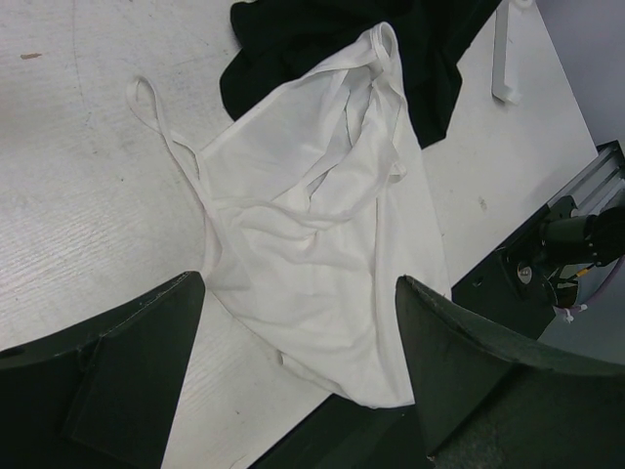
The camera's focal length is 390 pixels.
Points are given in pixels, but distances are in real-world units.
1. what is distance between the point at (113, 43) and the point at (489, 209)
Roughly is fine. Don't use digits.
Forty-four centimetres
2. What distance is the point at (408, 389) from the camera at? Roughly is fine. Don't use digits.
Thirty-four centimetres
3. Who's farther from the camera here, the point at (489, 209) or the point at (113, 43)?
The point at (489, 209)
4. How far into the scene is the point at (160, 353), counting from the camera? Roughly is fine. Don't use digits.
Eleven centimetres
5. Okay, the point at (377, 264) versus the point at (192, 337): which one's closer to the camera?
The point at (192, 337)
